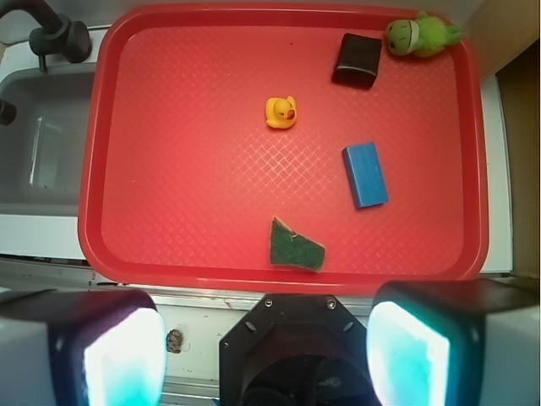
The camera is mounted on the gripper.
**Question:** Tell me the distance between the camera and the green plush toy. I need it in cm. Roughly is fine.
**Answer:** Around 26 cm

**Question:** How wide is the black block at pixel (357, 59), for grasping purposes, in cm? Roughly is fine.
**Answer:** Around 4 cm

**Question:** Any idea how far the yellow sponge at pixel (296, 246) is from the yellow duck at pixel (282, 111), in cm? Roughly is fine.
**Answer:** Around 13 cm

